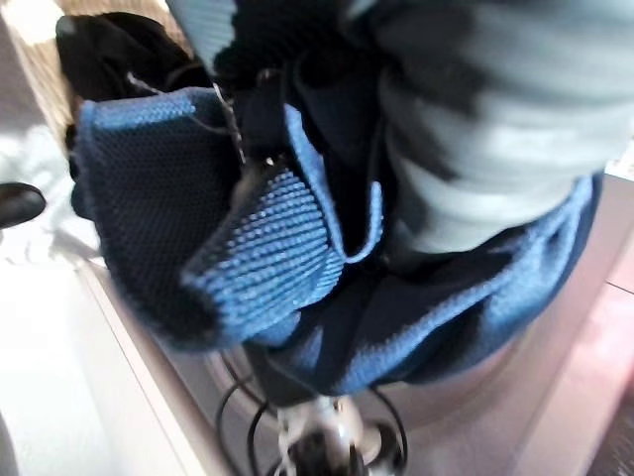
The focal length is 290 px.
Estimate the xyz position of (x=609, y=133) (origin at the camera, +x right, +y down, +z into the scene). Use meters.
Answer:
(0.051, -0.019, 0.052)

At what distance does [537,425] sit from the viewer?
0.773ft

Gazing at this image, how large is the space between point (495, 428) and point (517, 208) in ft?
0.878

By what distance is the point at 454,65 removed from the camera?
0.050 m

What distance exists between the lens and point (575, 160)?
0.055 meters

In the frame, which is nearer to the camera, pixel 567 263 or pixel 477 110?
pixel 477 110

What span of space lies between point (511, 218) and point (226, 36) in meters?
0.073

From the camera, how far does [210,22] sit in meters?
0.061

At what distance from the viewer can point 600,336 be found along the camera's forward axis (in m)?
0.245

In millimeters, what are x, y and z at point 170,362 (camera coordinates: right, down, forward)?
(-198, 159, 378)

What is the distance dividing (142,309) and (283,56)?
65 mm

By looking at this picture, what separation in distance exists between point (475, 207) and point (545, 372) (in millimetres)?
271

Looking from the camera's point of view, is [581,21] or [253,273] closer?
[581,21]

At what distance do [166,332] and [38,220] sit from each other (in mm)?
656

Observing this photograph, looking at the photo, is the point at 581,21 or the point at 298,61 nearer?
the point at 581,21

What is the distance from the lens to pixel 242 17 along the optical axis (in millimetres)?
60

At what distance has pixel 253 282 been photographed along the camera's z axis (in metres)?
0.064

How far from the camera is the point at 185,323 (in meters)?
0.064

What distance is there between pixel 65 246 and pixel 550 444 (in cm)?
75.6

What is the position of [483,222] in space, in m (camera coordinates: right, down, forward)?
(0.034, -0.003, 0.064)

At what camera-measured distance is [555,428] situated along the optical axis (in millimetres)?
230
